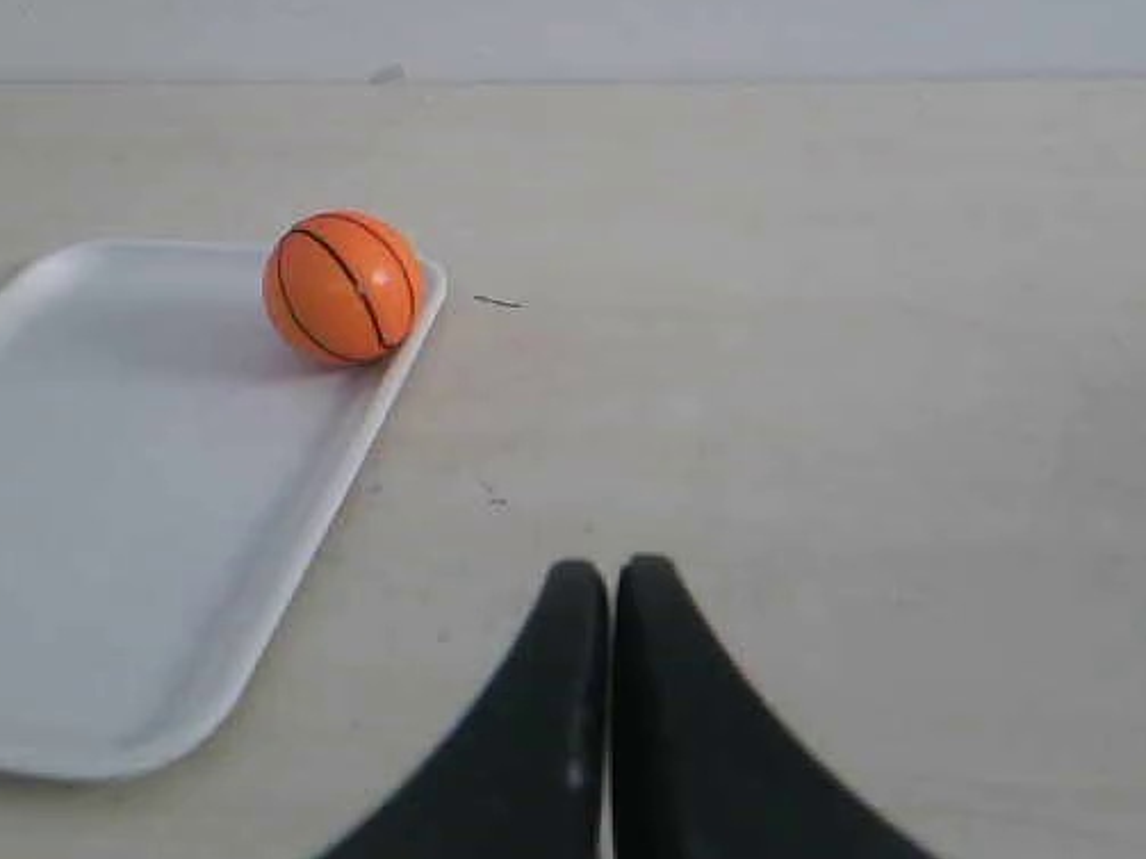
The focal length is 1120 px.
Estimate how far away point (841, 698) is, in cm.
31.5
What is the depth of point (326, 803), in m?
0.295
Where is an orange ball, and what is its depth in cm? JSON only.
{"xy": [342, 288], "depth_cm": 41.2}
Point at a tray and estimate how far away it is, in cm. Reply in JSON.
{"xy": [99, 527], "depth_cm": 38.1}
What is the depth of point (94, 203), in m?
0.572
